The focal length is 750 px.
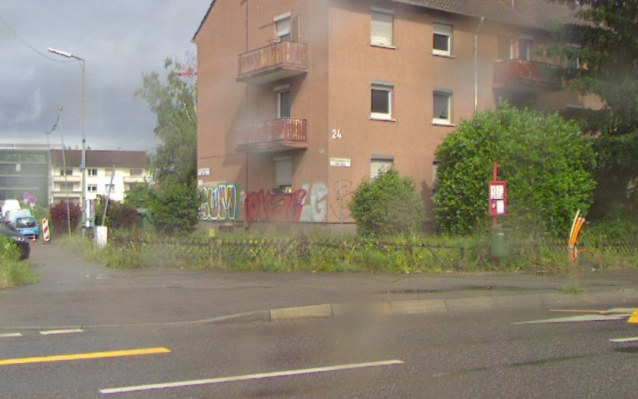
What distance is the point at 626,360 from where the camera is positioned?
759 centimetres

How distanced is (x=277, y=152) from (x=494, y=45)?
13.1 metres

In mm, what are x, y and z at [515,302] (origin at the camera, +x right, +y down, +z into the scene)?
(2952, 1533, 12493)

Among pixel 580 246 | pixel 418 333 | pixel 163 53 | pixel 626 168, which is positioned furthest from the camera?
pixel 163 53

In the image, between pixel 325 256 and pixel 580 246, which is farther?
pixel 580 246

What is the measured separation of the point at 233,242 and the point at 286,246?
1.36 metres

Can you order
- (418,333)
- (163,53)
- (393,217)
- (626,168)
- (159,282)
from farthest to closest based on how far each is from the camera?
(163,53), (626,168), (393,217), (159,282), (418,333)

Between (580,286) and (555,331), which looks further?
(580,286)

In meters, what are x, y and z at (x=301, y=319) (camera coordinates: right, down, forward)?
(-0.26, 1.57, 10.33)

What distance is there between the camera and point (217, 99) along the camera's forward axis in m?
34.1

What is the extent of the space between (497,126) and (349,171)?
5.37 m

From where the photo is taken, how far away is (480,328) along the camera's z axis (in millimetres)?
10026

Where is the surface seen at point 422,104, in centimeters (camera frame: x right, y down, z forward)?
(403, -369, 3198)

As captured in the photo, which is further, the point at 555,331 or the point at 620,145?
the point at 620,145

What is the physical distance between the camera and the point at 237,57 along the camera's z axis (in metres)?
31.0

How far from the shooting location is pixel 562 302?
39.8 ft

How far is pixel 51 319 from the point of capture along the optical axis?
29.8 feet

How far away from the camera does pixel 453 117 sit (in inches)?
1308

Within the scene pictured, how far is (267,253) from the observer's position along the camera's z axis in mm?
18107

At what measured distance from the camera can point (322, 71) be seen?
94.3ft

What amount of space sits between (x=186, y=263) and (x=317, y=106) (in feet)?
39.2

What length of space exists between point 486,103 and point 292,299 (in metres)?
21.0

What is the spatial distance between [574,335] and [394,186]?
54.5ft
